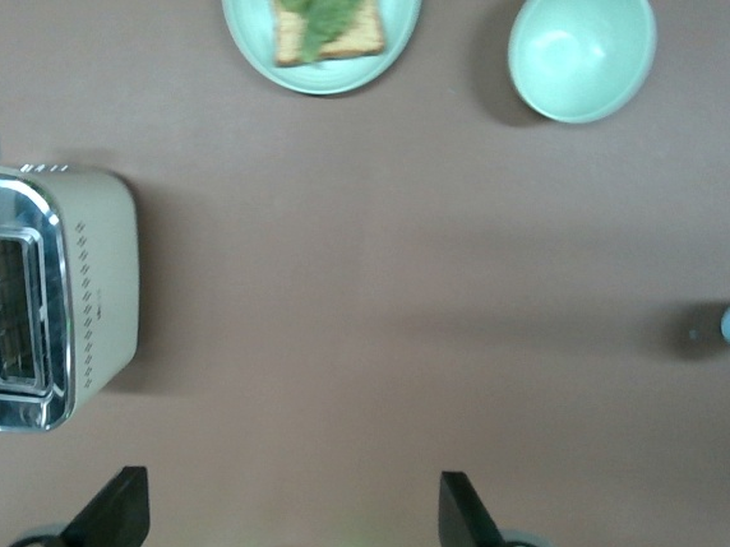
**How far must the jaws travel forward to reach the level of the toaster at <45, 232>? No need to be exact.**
Around 0.27 metres to go.

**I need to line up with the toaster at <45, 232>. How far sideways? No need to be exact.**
0.23 metres to the left, more or less.

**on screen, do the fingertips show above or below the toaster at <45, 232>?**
The fingertips appear below the toaster at <45, 232> in the shot.

